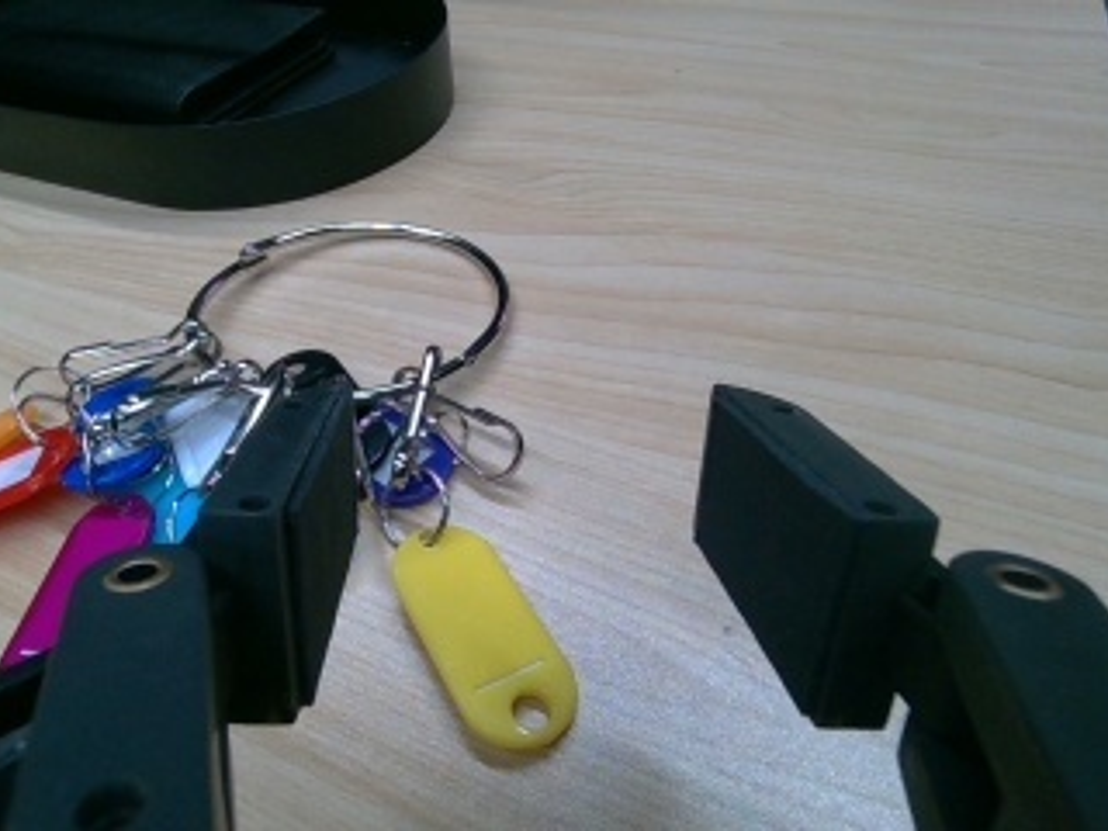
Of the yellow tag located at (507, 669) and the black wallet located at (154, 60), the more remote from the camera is the black wallet.
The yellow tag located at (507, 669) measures 2.0 cm across.
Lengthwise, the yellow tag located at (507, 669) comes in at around 4.2 cm.
